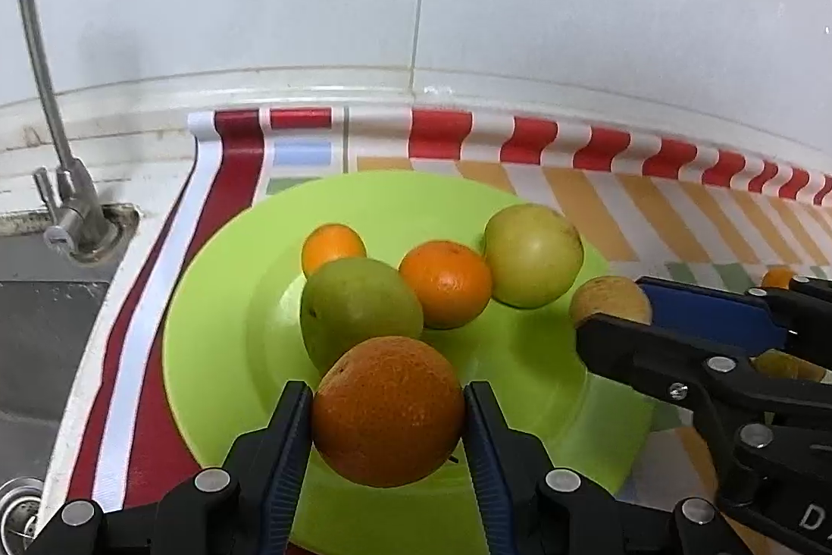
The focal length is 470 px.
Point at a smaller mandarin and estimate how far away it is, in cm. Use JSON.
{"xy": [335, 240], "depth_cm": 21.2}
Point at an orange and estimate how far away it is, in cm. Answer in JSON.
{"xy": [448, 277], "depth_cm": 19.4}
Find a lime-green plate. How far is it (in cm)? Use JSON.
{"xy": [233, 343], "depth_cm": 18.9}
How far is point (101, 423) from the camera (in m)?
0.17
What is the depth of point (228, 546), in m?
0.07
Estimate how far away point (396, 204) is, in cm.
26.8
